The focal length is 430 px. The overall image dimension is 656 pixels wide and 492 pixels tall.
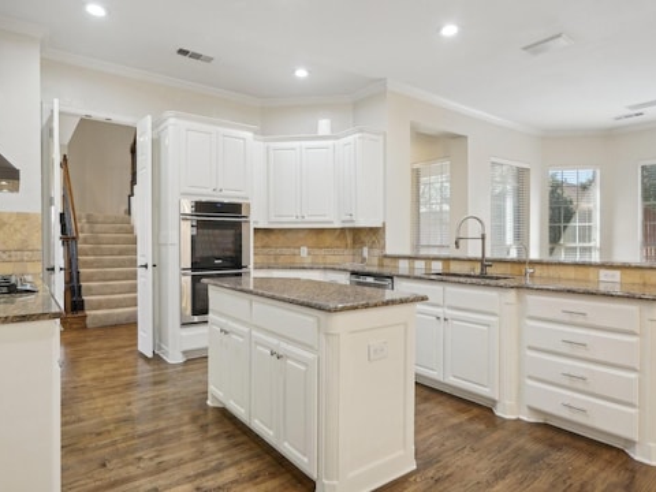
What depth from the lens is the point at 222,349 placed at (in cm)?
287

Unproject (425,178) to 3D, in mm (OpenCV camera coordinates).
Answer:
(1468, -1019, 6547)

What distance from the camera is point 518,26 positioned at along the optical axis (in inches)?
145

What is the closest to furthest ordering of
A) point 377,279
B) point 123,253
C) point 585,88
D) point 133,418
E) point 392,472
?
1. point 392,472
2. point 133,418
3. point 377,279
4. point 585,88
5. point 123,253

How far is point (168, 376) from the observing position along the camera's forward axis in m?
3.75

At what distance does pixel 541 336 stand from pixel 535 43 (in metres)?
2.75

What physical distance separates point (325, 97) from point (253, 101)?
0.91 metres

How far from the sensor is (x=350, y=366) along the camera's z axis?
1996mm

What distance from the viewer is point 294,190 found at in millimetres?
5027

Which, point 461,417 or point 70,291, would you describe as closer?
point 461,417

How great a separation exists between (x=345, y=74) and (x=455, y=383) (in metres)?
3.33

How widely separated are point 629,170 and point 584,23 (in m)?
4.24

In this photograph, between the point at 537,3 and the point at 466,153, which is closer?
the point at 537,3

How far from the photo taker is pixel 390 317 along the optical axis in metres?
2.13

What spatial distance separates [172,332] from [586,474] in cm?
345

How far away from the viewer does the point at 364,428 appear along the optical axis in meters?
2.06

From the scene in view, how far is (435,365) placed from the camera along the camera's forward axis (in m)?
3.38

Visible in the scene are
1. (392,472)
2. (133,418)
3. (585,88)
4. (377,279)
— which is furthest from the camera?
(585,88)

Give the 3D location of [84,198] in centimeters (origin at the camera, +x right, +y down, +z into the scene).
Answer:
(-480, -93, 847)

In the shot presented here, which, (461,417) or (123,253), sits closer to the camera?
(461,417)

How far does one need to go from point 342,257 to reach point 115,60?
322 cm

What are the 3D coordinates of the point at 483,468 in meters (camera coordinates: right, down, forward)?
(0.82, 1.18, 2.31)

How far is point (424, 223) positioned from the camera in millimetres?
6527
